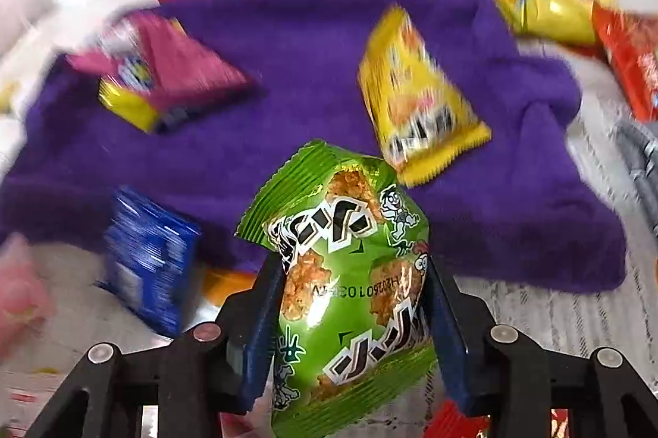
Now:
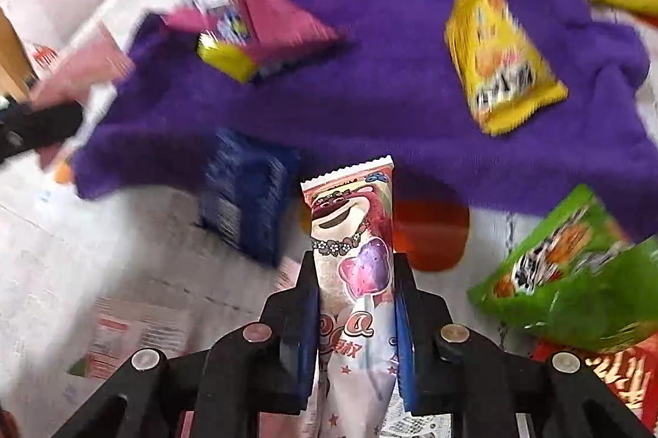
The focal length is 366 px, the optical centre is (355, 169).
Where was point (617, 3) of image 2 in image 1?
[546, 34]
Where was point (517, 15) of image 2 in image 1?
[435, 55]
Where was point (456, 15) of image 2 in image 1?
[369, 57]
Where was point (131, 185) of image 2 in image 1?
[38, 242]
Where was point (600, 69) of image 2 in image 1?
[527, 107]
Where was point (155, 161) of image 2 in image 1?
[58, 219]
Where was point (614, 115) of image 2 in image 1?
[542, 155]
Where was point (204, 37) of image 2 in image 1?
[106, 83]
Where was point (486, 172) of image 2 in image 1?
hidden
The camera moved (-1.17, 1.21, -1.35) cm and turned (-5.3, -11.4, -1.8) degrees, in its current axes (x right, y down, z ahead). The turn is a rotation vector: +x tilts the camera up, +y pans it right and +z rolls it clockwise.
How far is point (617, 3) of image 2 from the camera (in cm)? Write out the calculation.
Match in image 1: (546, 34)
Lens distortion: too large to triangulate
Depth ≈ 24.6 cm
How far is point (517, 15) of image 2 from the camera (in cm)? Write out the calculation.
Match in image 1: (435, 55)
Lens distortion: too large to triangulate
Depth ≈ 24.5 cm
